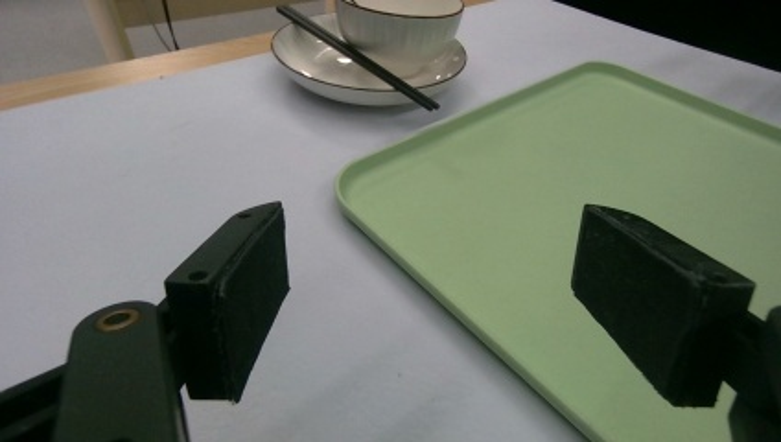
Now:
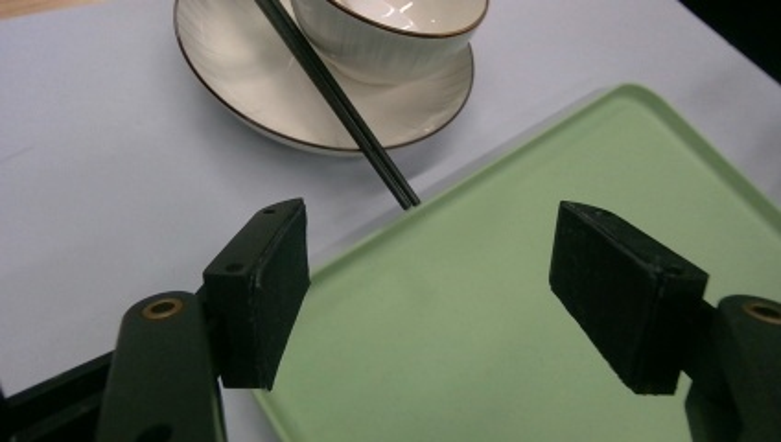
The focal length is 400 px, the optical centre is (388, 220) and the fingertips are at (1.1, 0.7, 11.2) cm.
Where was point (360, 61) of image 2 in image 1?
[388, 50]
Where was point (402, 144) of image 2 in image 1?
[422, 86]
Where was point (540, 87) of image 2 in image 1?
[522, 73]
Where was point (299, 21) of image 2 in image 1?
[346, 38]
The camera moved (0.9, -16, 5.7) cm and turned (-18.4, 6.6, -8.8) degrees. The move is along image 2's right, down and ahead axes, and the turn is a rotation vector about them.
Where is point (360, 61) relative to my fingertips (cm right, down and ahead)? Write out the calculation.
In image 1: (388, 50)
Lens distortion: small
Without the rotation = (388, 50) rotated by (18.4, -6.6, 8.8) degrees = (380, -135)
Disparity in y = -135 - 61 = -196 px
Pixels from centre = -135 - 220 = -355 px
Depth = (focal length * move down - pixels from centre * move ahead) / disparity = (400 * (-16) - (-355) * 5.7) / (-196) = (-6400 - (-2023.5)) / (-196) = -4376.5 / (-196) = 22.3 cm
Right of the camera = (x - centre x) * depth / focal length = (360 - 388) * 22.3 / 400 = -1.6 cm
Down from the camera = (y - centre y) * depth / focal length = (61 - 220) * 22.3 / 400 = -8.9 cm
From the fingertips = (right, down, depth) - fingertips = (-1.6, -8.9, 22.3) - (1.1, 0.7, 11.2) = (-2.7, -9.6, 11.1) cm
Would the fingertips close on that exact spot? no
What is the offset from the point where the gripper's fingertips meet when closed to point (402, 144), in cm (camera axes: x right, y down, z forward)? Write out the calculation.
In image 1: (422, 86)
Lens distortion: small
Without the rotation = (422, 86) rotated by (18.4, -6.6, 8.8) degrees = (412, -74)
Disparity in y = -74 - 144 = -218 px
Pixels from centre = -74 - 220 = -294 px
Depth = (focal length * move down - pixels from centre * move ahead) / disparity = (400 * (-16) - (-294) * 5.7) / (-218) = (-6400 - (-1675.8)) / (-218) = -4724.2 / (-218) = 21.7 cm
Right of the camera = (x - centre x) * depth / focal length = (402 - 388) * 21.7 / 400 = 0.8 cm
Down from the camera = (y - centre y) * depth / focal length = (144 - 220) * 21.7 / 400 = -4.1 cm
From the fingertips = (right, down, depth) - fingertips = (0.8, -4.1, 21.7) - (1.1, 0.7, 11.2) = (-0.3, -4.8, 10.5) cm
Would the fingertips close on that exact spot? no
